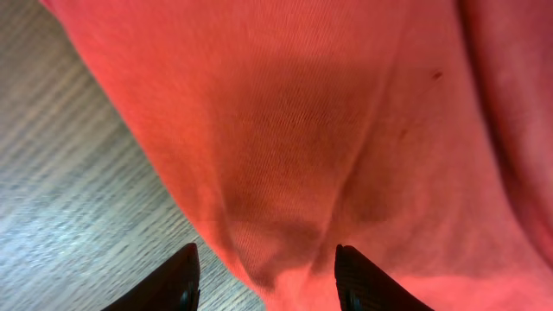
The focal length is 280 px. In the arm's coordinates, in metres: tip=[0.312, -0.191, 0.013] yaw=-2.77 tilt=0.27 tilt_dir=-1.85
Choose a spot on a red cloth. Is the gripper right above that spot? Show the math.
Red cloth: pixel (339, 121)
Spot straight below the gripper: (265, 231)
Offset right in the picture ≈ 0.028 m
Offset up in the picture ≈ 0.045 m
Picture right, in the arm's axes = (cos(yaw), sin(yaw)) = (cos(-2.77), sin(-2.77)) = (-0.932, -0.363)
Picture up, in the arm's axes = (-sin(yaw), cos(yaw)) = (0.363, -0.932)
Move = offset right × picture right + offset up × picture up = 0.028 × (-0.932, -0.363) + 0.045 × (0.363, -0.932) = (-0.010, -0.052) m
Target = tip + move = (0.312, -0.191) + (-0.010, -0.052) = (0.302, -0.243) m
Length of the move = √((-0.010)² + (-0.052)²) = 0.053 m
Lined up (within 0.02 m)? 0.053 ≥ 0.02, so no
